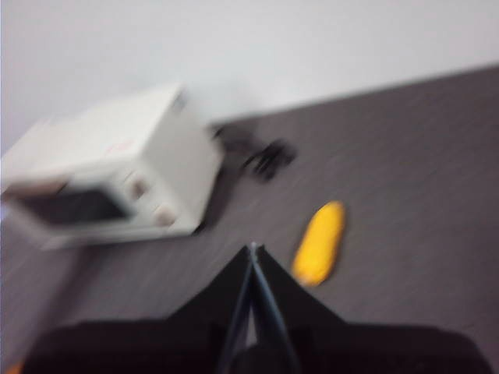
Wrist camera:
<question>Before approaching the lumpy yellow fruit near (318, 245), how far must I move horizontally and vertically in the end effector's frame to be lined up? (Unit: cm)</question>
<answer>Right: 8.5 cm; down: 17.3 cm</answer>
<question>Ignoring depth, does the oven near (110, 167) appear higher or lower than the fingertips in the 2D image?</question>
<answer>Higher</answer>
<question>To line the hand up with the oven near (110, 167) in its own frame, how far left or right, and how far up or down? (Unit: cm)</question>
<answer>Left: 20.4 cm; down: 8.4 cm</answer>
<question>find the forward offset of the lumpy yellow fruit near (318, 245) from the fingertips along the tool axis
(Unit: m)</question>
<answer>0.296 m</answer>
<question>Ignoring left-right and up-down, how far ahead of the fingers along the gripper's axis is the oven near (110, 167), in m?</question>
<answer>0.357 m</answer>
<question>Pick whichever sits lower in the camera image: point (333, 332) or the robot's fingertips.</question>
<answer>Point (333, 332)</answer>
